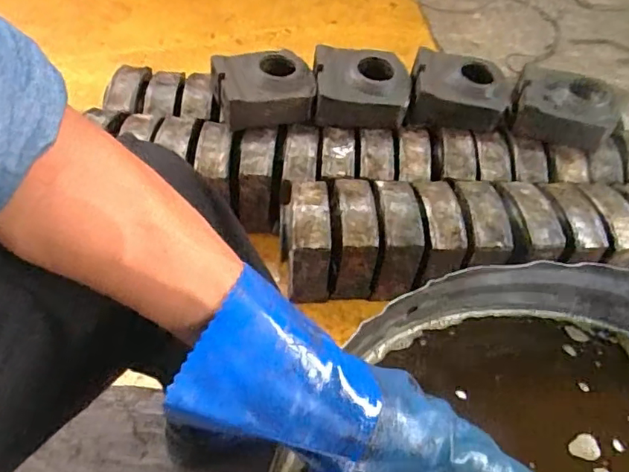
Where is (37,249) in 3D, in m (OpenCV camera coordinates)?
(-0.167, 0.008, 0.322)

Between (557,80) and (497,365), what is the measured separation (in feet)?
2.519

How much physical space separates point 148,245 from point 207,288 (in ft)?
0.144

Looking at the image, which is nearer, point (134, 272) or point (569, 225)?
point (134, 272)

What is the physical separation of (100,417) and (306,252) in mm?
418

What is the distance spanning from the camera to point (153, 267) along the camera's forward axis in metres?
0.318

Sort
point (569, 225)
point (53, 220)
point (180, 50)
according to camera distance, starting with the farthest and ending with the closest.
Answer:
1. point (180, 50)
2. point (569, 225)
3. point (53, 220)

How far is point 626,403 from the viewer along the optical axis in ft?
1.810

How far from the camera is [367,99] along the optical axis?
104.7cm

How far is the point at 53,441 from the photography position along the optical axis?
2.633 ft

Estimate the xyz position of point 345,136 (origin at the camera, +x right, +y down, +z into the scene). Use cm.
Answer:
(6.3, -19.9, 106.9)

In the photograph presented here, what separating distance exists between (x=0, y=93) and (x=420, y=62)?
939 millimetres

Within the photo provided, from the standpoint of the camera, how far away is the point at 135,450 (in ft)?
2.616

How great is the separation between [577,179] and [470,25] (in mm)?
1016

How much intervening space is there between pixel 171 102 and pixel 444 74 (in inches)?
23.03

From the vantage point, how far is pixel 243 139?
1032 millimetres

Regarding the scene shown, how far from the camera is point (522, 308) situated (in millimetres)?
605

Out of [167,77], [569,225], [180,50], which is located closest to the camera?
[569,225]

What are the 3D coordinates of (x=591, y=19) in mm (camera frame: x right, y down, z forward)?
(1007, -786, 1938)

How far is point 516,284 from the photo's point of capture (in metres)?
0.564

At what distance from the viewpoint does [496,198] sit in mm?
956

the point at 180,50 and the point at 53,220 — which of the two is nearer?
the point at 53,220

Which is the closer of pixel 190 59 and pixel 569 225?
pixel 569 225
